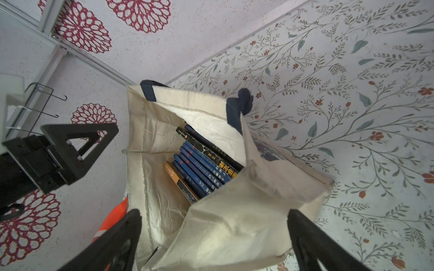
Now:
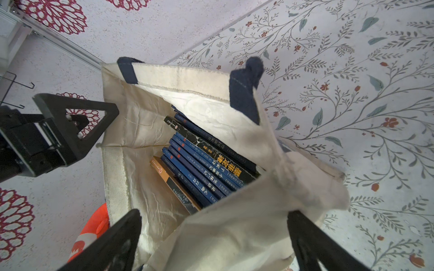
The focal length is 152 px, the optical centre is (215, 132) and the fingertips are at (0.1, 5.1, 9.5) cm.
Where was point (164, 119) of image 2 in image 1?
[176, 129]
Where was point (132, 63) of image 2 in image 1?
[152, 86]
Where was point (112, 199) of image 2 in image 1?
[132, 195]
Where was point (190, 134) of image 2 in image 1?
[197, 143]
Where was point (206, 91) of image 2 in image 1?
[209, 110]
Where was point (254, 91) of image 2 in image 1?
[241, 115]
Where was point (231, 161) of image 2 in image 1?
[230, 166]
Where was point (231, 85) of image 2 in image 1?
[227, 108]
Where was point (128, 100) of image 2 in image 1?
[147, 113]
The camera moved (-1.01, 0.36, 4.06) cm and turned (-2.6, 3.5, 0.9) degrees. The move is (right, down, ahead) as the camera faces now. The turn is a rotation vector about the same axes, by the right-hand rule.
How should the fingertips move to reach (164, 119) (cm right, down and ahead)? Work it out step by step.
Match in image 1: (176, 129)
Lens distortion: small
With the camera's turn undone = (176, 129) rotated by (2.6, -3.5, -0.9) degrees = (166, 123)
Disparity in y = 123 - 119 = 4 px, too small to triangulate
Depth by eye ≈ 30.4 cm
Right of the camera = (x - centre x) × depth / focal length = (164 - 215) × 30.4 / 152 = -10.2 cm
Down from the camera = (y - centre y) × depth / focal length = (119 - 132) × 30.4 / 152 = -2.6 cm
From the fingertips = (right, down, depth) - fingertips = (-10.2, -2.6, 30.4) - (0.1, 5.1, 9.5) = (-10.3, -7.7, 20.9) cm
Between the fingers? no
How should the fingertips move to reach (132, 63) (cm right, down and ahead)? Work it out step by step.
Match in image 1: (152, 86)
Lens distortion: small, but non-square pixels can throw off triangulation
Depth by eye ≈ 20.0 cm
Right of the camera ≈ -10.9 cm
Down from the camera ≈ -8.5 cm
From the fingertips = (right, down, depth) - fingertips = (-10.9, -8.5, 20.0) - (0.1, 5.1, 9.5) = (-11.0, -13.6, 10.5) cm
Between the fingers? no
